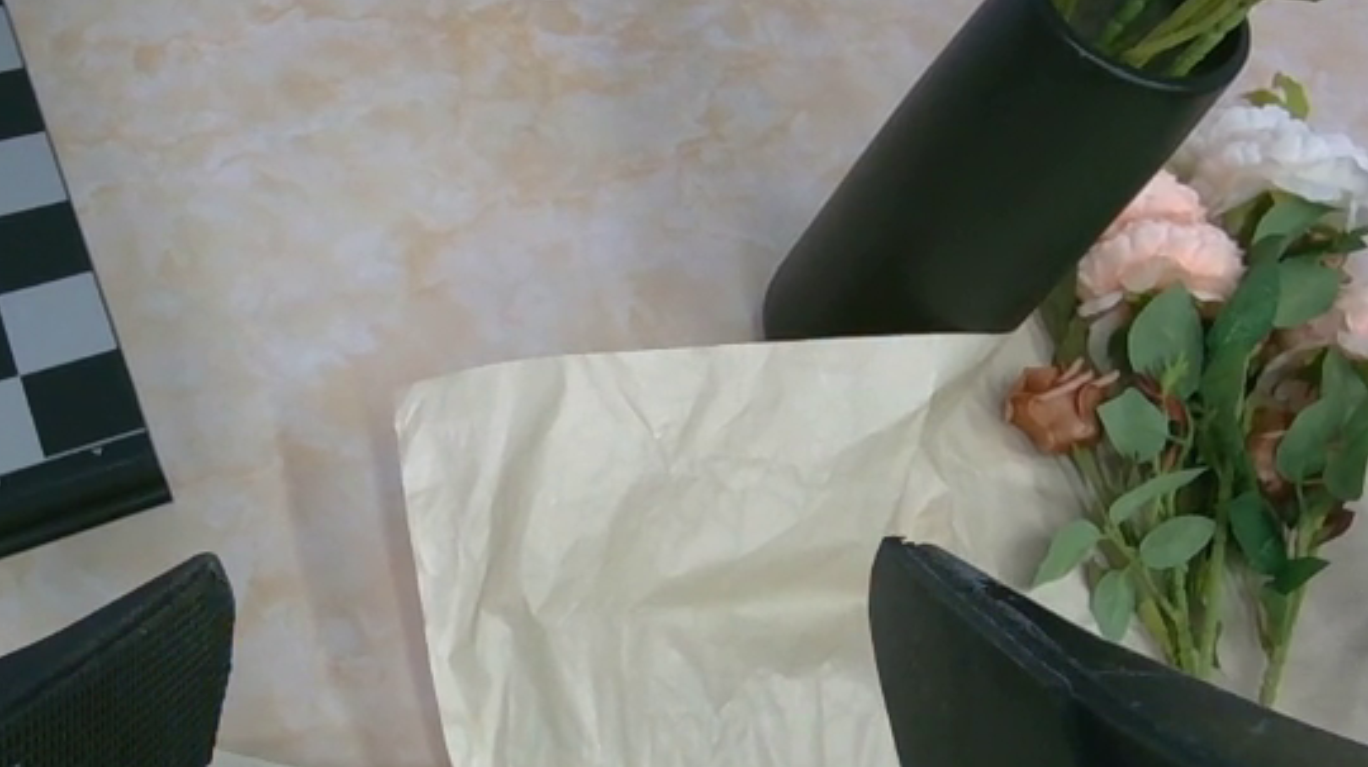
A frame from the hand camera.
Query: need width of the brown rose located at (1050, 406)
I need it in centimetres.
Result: 3.5
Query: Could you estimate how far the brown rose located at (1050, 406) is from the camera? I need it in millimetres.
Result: 474
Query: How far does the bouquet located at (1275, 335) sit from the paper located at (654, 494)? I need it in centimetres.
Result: 33.5
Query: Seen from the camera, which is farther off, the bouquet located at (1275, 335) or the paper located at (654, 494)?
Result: bouquet
